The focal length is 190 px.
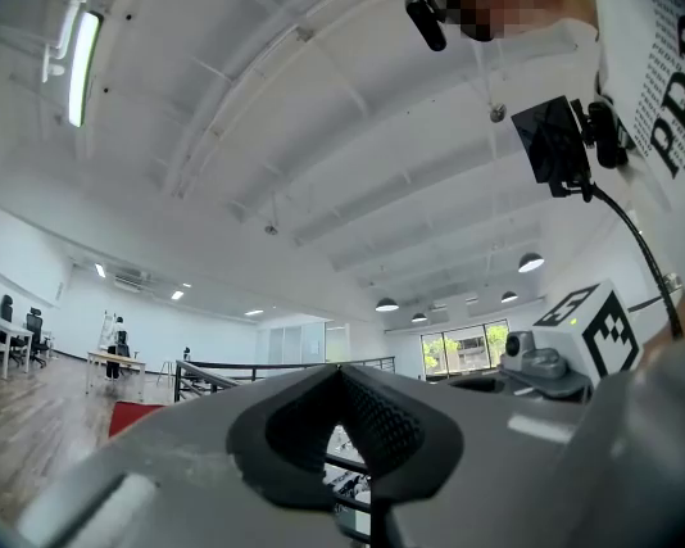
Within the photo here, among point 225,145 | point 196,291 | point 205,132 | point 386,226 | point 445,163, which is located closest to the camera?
point 205,132

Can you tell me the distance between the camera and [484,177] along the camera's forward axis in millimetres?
2612

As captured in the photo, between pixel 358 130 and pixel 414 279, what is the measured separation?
486.5 centimetres

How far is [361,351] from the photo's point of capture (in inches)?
224.49

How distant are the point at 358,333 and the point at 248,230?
4.271 meters

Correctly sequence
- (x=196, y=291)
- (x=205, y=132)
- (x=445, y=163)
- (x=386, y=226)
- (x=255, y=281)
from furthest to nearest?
(x=196, y=291), (x=386, y=226), (x=255, y=281), (x=445, y=163), (x=205, y=132)

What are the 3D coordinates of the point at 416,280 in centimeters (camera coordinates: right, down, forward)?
(231.2, 20.7, 592.1)

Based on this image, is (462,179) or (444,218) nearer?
(462,179)

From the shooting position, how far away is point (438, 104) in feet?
5.396

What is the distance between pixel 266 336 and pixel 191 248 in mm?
4740

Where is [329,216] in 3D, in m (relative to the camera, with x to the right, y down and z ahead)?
(-0.243, -1.066, 3.473)

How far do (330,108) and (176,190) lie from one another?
7.817 feet

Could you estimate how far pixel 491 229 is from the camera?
3.744m

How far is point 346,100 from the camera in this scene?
1.615m

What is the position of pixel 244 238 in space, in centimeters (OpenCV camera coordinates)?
(-173.4, -63.4, 315.5)

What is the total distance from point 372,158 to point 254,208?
1917 millimetres

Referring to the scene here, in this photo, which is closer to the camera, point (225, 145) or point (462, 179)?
point (225, 145)

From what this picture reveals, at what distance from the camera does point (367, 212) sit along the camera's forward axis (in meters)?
3.175

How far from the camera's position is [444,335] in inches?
235.19

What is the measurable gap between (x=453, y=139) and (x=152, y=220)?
4207 millimetres

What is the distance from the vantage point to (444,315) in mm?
5991

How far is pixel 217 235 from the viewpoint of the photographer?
2736mm
